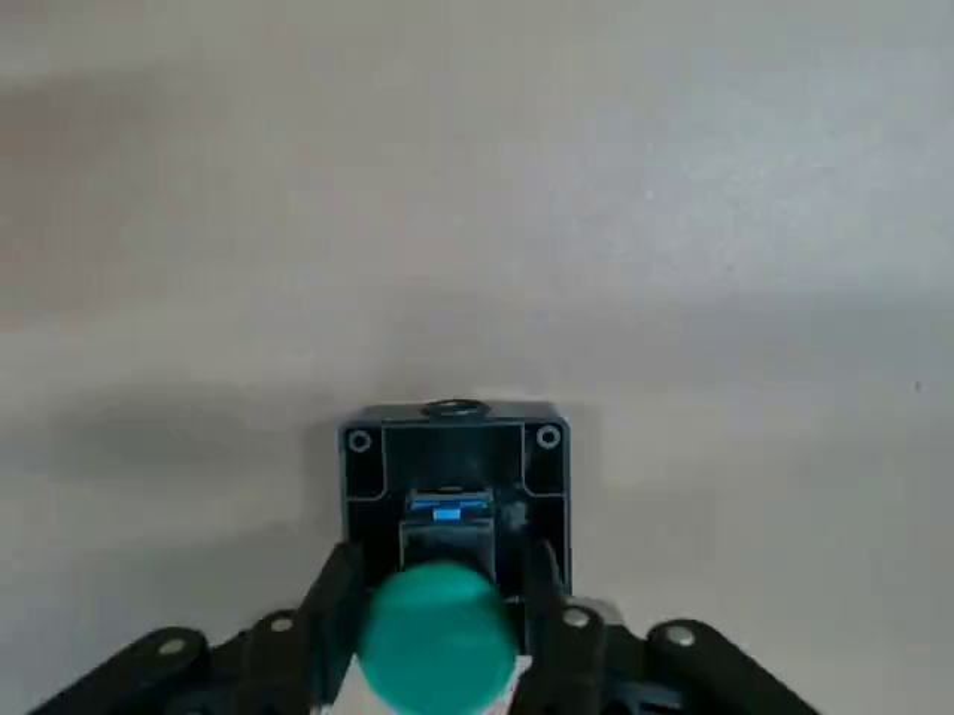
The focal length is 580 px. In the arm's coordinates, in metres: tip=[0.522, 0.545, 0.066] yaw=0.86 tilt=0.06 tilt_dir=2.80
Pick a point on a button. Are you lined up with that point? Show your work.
Button: pixel (437, 639)
Going straight down, the gripper lands at: (447, 562)
Error right in the picture ≈ -0.001 m
Error up in the picture ≈ -0.009 m
Picture right, in the arm's axes = (cos(yaw), sin(yaw)) = (cos(0.86), sin(0.86)) = (0.652, 0.758)
Picture up, in the arm's axes = (-sin(yaw), cos(yaw)) = (-0.758, 0.652)
Move = error right × picture right + error up × picture up = -0.001 × (0.652, 0.758) + (-0.009) × (-0.758, 0.652) = (0.006, -0.007) m
Goal = tip + move = (0.522, 0.545) + (0.006, -0.007) = (0.528, 0.538) m
Distance to move = √(0.006² + (-0.007)²) = 0.009 m
Lined up (within 0.02 m)? 0.009 < 0.02, so yes
